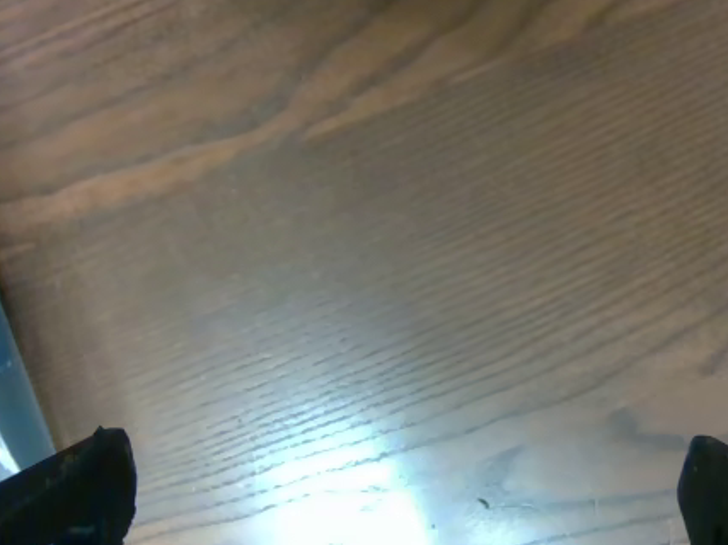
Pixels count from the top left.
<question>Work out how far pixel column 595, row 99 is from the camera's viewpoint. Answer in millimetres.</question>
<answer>About 253 millimetres from the camera.</answer>
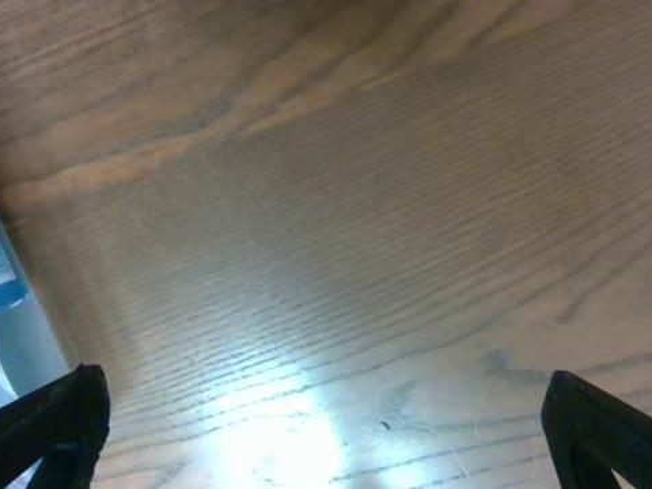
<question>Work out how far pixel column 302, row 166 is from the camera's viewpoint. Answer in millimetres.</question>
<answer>About 265 millimetres from the camera.</answer>
